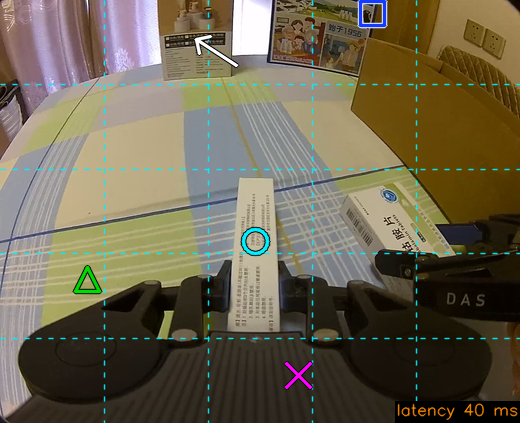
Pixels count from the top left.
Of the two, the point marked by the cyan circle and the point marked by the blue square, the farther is the point marked by the blue square.
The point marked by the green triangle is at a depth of 0.15 m.
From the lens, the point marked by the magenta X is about 0.05 m away.
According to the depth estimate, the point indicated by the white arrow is 0.34 m from the camera.
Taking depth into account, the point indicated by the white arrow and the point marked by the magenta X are 0.45 m apart.
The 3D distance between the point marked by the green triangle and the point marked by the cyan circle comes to 0.14 m.
